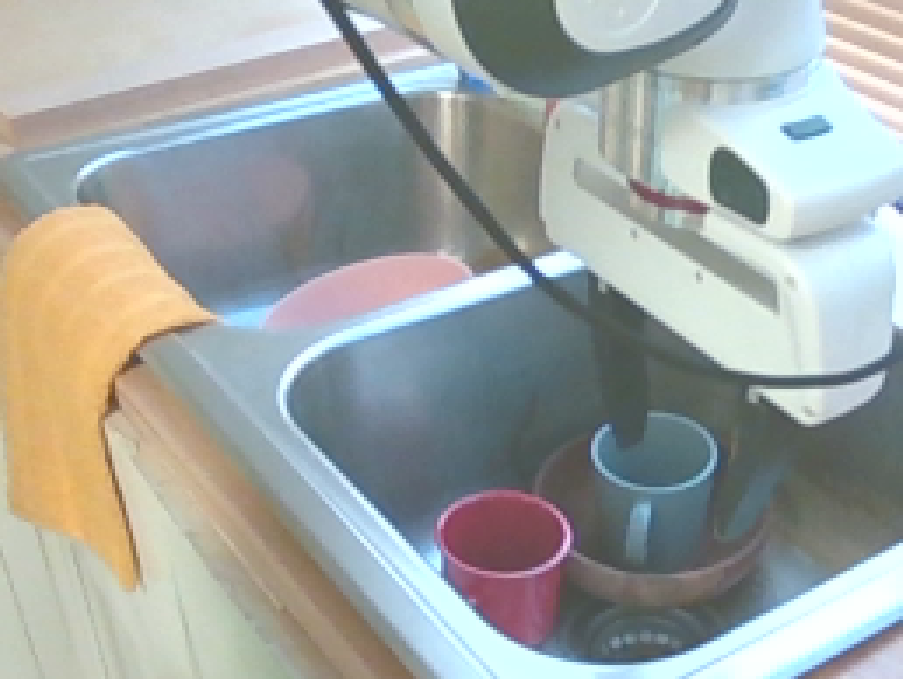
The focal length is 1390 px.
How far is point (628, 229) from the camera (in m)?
0.603
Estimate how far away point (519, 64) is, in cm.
43.7
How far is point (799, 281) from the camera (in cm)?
50.6
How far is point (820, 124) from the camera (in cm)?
51.2
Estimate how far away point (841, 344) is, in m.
0.519
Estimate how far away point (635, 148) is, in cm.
53.3
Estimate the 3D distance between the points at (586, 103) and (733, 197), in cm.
12.4
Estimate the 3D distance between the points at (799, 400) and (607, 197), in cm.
13.7
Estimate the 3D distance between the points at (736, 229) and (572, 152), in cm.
12.8
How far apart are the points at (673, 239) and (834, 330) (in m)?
0.095
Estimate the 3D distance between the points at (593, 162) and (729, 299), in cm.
10.3
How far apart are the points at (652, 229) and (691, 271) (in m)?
0.029
